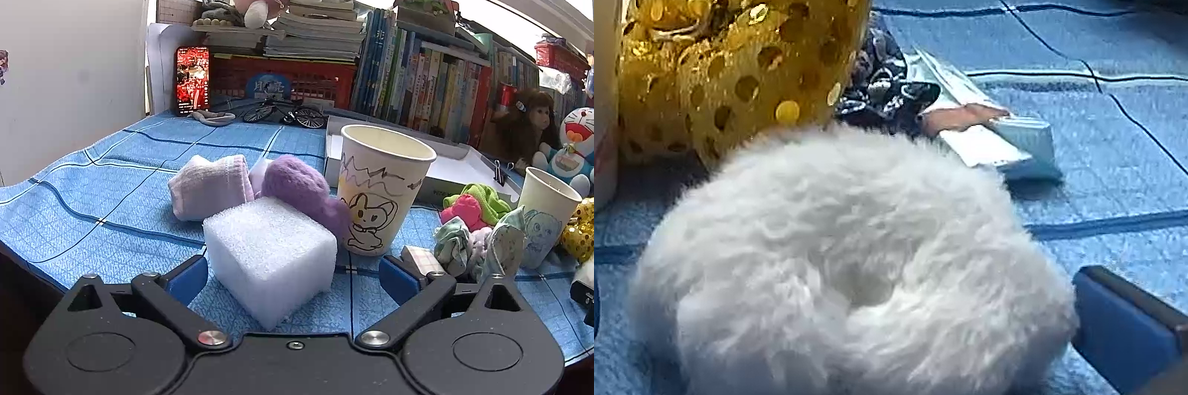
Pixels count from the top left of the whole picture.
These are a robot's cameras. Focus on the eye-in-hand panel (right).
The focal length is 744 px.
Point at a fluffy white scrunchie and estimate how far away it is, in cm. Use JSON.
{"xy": [854, 302], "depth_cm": 13.6}
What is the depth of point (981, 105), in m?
0.255
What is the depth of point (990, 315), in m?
0.129
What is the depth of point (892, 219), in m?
0.144
